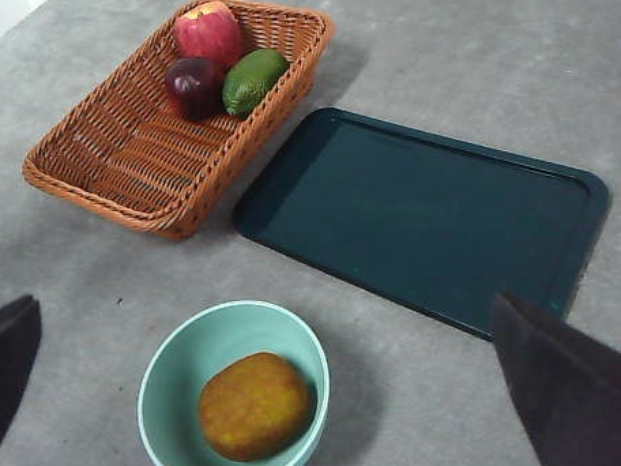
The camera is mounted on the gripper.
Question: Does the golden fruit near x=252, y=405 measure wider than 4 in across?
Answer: Nope.

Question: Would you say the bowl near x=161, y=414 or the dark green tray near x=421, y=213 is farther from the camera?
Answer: The dark green tray lies farther out.

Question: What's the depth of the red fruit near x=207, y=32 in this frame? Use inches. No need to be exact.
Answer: Its depth is about 24 in.

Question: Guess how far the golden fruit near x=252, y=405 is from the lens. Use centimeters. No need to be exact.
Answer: The golden fruit near x=252, y=405 sits about 38 cm away.

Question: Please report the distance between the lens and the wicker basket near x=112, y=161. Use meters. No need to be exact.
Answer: 0.61 m or so.

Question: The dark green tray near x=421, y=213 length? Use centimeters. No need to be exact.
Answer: It measures roughly 27 cm.

